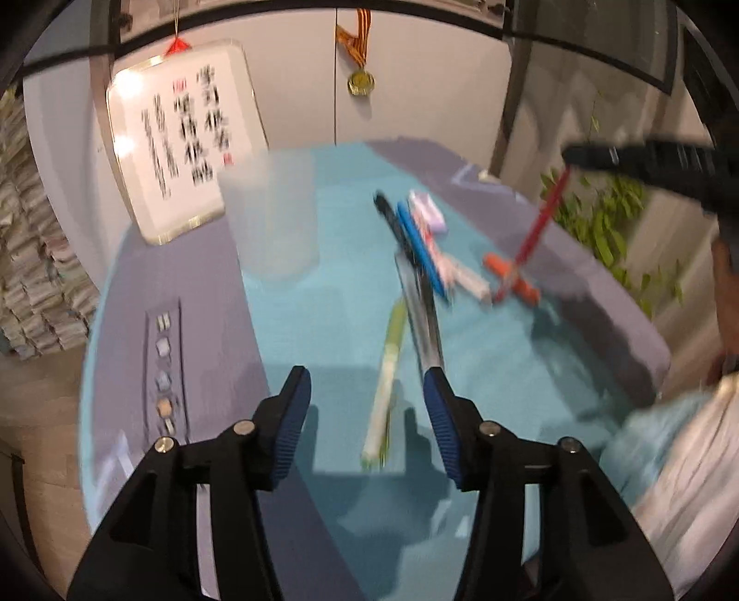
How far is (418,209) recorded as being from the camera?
30.2 cm

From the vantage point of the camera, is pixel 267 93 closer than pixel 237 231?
No

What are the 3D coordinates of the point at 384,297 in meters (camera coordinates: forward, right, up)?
(0.229, 0.011, 0.003)

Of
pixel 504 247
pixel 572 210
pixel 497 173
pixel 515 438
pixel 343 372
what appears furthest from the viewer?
pixel 497 173

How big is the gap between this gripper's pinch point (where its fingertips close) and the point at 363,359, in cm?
6.0

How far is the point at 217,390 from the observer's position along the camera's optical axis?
0.542ft

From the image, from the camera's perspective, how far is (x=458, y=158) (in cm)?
45.9

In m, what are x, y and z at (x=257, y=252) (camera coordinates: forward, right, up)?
(0.205, -0.088, 0.038)

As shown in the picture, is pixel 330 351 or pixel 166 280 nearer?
pixel 330 351

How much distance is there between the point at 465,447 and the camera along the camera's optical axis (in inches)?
2.76

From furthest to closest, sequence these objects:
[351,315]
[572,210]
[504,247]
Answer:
[572,210] > [504,247] > [351,315]

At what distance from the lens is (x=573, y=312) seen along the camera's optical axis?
225 mm

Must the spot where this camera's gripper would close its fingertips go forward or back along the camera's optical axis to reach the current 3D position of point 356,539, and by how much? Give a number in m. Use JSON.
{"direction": "back", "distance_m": 0.019}

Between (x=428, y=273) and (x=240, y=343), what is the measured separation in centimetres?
16.3

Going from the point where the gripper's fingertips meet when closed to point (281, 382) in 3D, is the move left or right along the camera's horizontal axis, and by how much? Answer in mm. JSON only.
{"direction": "left", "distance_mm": 59}

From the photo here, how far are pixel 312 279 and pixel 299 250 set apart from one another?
0.100 feet

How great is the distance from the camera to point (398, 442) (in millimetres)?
153

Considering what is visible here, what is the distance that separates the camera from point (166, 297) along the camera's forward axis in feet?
0.708

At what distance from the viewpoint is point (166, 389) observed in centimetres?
15.9

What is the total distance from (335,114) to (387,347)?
62.1 centimetres

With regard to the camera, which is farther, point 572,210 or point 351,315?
point 572,210

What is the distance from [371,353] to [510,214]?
281mm

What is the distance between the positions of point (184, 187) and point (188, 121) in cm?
8.7

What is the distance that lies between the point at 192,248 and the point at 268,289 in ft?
0.404

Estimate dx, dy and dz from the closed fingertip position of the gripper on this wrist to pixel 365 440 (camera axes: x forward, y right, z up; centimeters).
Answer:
(2.2, -0.3, -4.7)

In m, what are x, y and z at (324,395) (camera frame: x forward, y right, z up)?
(0.171, -0.029, -0.059)

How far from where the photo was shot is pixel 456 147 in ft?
2.473
